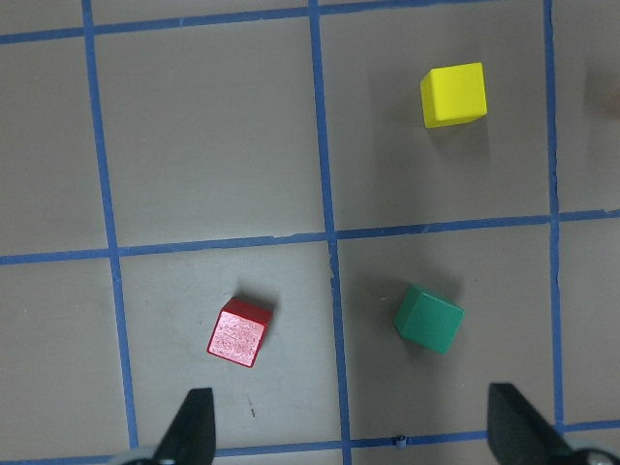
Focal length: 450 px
Grasp planning: width of the red block seen at column 239, row 331? A rough figure will do. 50 millimeters
